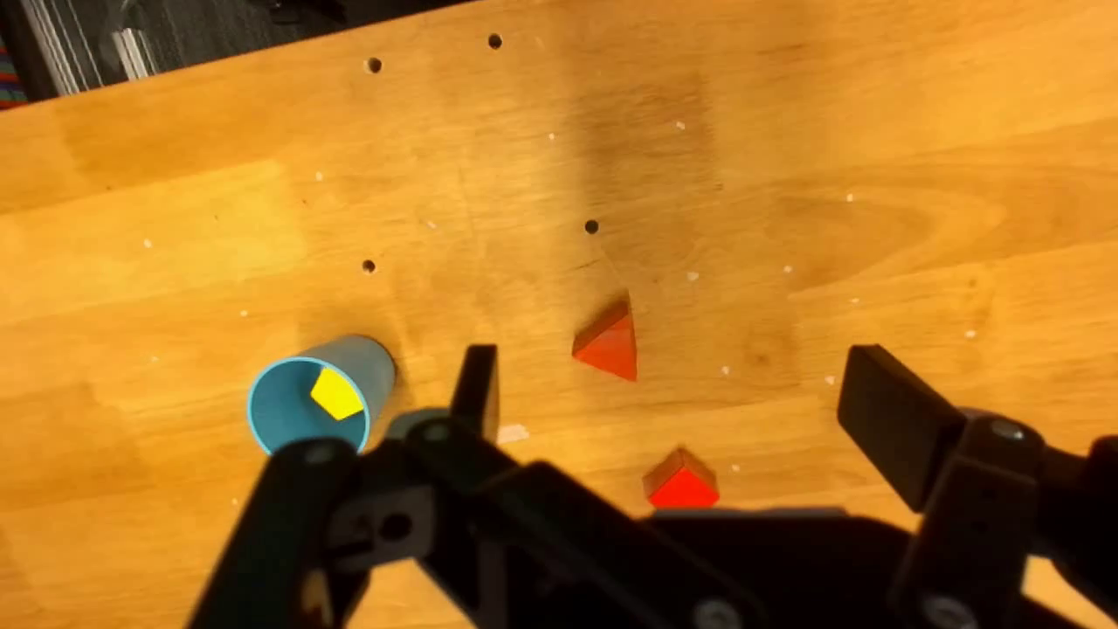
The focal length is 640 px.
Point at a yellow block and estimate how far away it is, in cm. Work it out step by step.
Location: (332, 391)
Edge pixels: (318, 378), (354, 414)
Size in the image = √((354 - 318)² + (414 - 378)²) = 51 px
Actual size ≈ 3.7 cm
Depth = focal length × actual size / size in the image = 640 × 3.7 / 51 = 46.4 cm
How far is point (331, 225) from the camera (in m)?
0.464
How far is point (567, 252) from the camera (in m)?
0.455
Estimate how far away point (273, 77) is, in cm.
44.3
